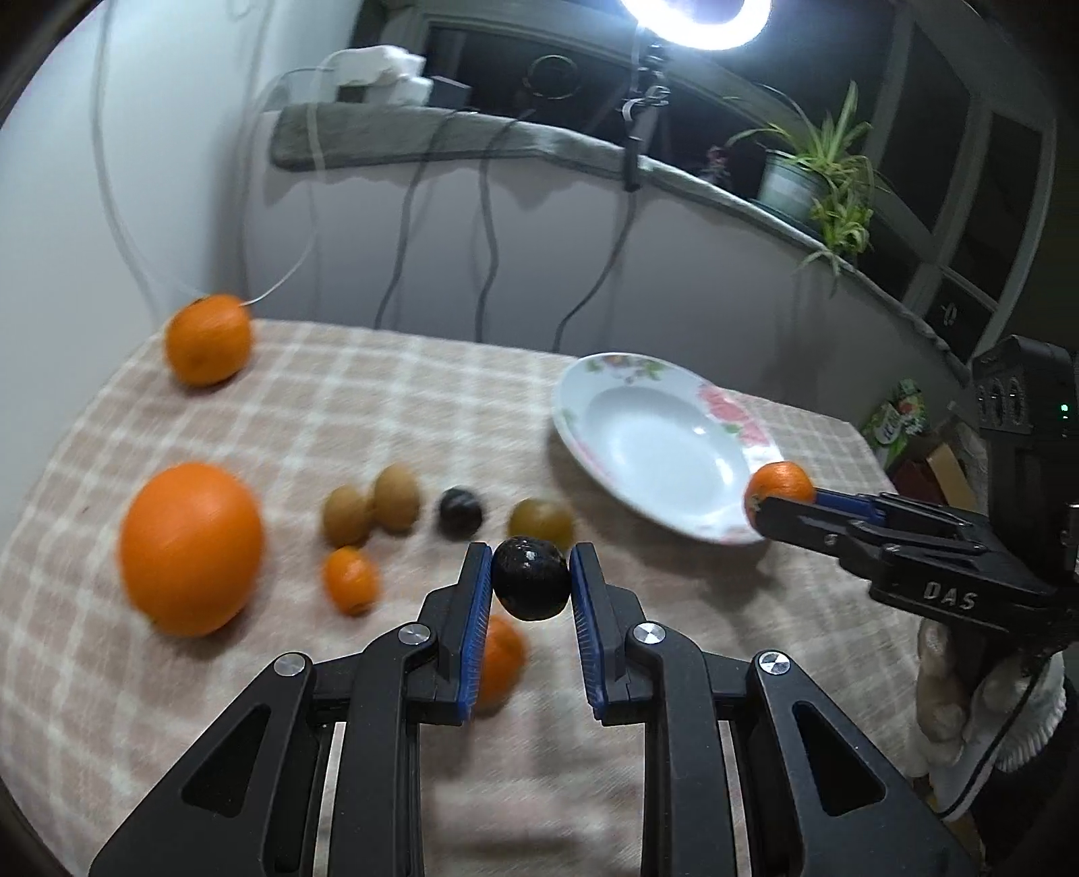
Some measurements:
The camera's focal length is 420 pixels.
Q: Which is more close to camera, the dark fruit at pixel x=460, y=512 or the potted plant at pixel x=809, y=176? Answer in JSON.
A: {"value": "dark fruit"}
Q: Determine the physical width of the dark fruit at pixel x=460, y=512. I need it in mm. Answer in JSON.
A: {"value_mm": 23}
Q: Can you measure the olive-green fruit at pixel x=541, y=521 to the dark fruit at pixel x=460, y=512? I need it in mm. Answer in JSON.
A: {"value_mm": 38}
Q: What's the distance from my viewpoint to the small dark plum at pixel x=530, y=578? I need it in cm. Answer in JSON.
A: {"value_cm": 10.9}
